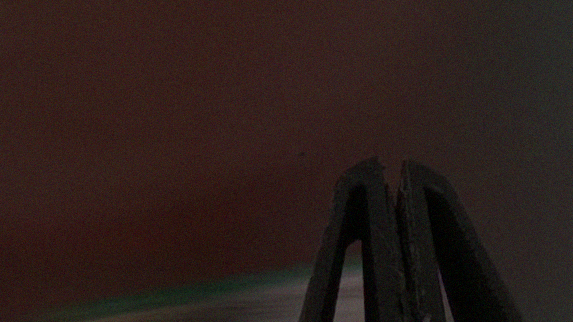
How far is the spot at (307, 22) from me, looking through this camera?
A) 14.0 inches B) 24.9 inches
A
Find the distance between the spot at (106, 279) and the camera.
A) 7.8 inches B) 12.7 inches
B
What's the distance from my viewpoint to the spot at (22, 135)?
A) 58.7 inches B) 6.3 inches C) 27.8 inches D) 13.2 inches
D
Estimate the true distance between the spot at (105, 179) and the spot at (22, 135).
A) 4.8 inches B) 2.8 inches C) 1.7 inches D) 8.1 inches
C
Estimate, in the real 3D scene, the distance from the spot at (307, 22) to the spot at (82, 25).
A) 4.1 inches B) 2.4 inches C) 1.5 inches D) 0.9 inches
A
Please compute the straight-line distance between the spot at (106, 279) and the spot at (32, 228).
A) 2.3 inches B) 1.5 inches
B
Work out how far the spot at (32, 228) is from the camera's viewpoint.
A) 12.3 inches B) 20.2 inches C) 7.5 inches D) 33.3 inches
A
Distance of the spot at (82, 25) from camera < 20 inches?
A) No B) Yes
B
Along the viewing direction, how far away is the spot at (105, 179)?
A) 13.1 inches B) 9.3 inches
A
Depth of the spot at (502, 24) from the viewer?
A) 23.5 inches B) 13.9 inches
B
